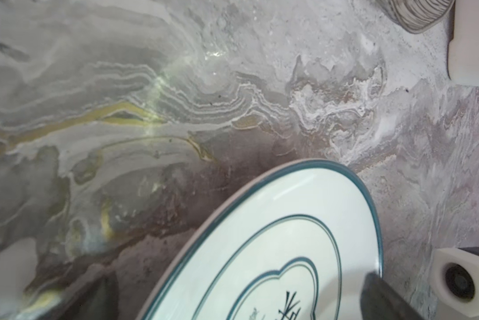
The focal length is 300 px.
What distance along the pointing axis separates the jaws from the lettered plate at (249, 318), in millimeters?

10 millimeters

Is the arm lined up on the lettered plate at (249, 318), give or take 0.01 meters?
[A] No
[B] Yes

A

